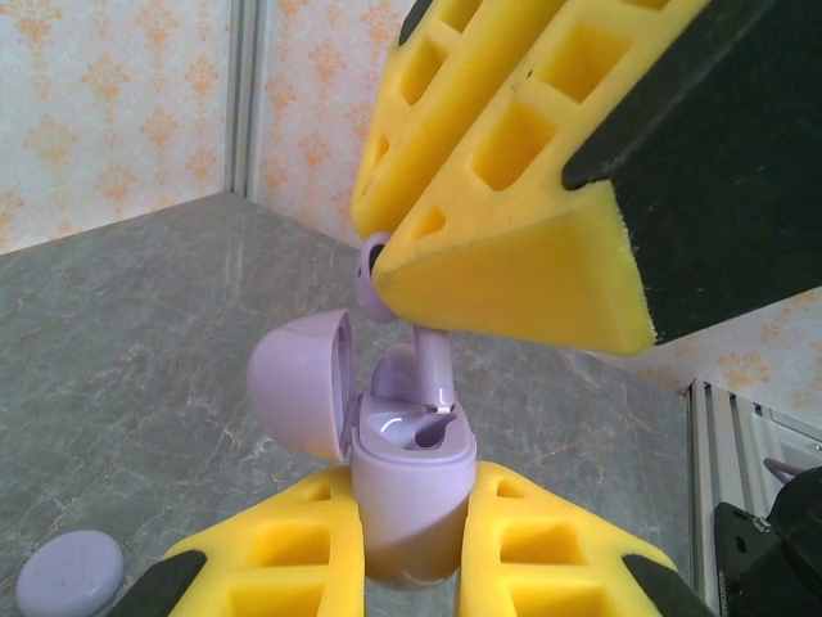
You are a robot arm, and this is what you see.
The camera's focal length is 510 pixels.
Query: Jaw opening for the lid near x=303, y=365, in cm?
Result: ~1.7 centimeters.
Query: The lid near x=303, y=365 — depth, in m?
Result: ~0.077 meters.
